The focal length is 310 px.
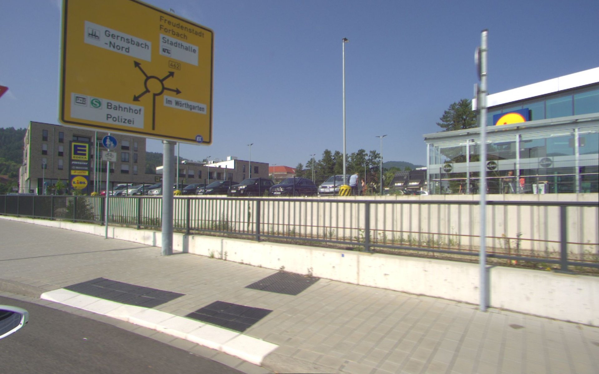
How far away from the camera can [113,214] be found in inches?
396

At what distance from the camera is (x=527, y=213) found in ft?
35.4

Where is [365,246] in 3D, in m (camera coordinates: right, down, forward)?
(2.26, 1.76, 10.50)

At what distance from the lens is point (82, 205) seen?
11661mm

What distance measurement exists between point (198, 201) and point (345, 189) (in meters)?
11.1

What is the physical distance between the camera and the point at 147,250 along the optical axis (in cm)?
750

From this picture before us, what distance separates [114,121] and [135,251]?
2.99 meters

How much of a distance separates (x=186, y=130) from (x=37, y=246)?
496cm

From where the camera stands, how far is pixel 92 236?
31.9ft

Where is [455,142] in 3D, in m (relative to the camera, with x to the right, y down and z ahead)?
(6.95, -2.15, 13.74)

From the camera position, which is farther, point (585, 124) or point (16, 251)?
point (585, 124)

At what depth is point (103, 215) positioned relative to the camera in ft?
34.6

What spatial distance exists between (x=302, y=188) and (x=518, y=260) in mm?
10203

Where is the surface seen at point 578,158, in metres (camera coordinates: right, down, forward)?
(9.50, -1.12, 10.43)

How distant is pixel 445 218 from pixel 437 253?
276 centimetres

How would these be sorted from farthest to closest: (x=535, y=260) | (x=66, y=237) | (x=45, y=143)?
(x=45, y=143), (x=66, y=237), (x=535, y=260)

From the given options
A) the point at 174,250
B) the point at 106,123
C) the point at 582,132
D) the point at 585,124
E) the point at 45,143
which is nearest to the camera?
the point at 106,123

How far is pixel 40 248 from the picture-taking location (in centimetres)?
764

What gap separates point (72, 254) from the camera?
6.97 meters

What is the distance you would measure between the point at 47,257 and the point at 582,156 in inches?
618

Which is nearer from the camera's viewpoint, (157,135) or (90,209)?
(157,135)

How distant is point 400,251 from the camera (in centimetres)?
1052

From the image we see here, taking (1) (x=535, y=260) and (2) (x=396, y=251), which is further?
(2) (x=396, y=251)
